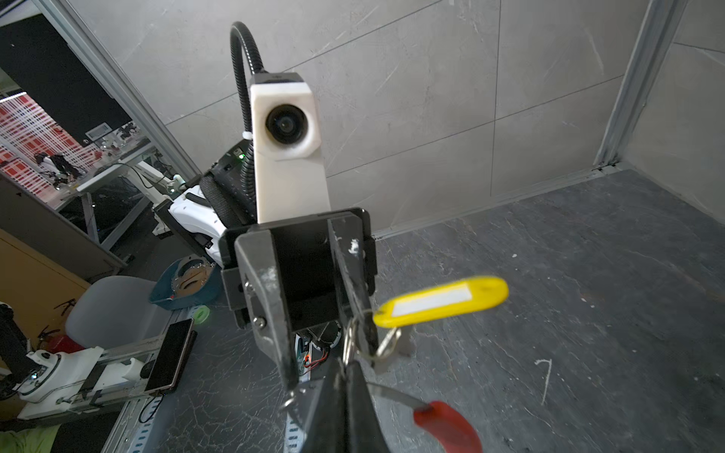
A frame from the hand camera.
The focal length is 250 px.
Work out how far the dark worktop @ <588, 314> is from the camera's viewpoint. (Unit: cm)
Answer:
43.3
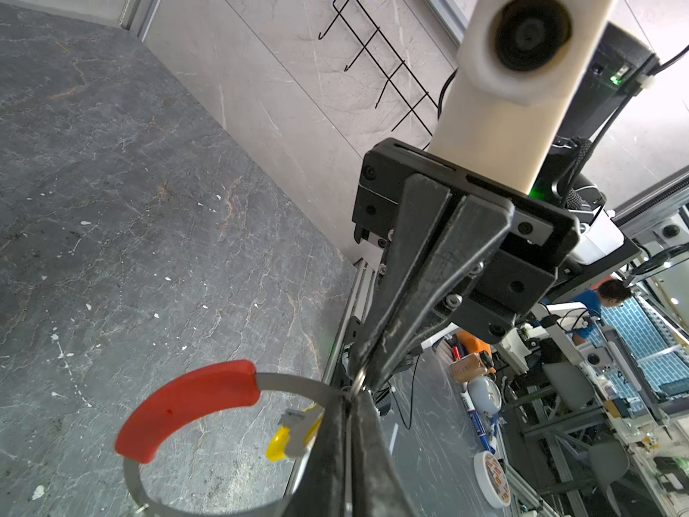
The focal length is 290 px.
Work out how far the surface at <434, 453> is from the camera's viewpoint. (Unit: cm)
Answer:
56.7
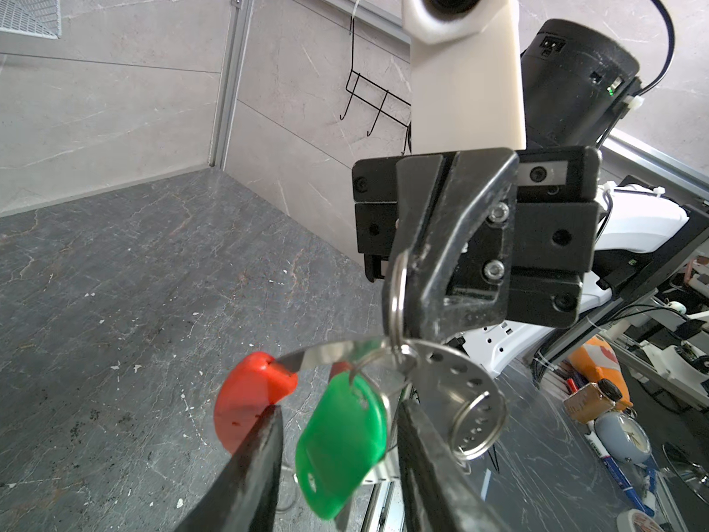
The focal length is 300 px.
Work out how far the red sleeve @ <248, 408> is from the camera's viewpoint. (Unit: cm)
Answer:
9.1
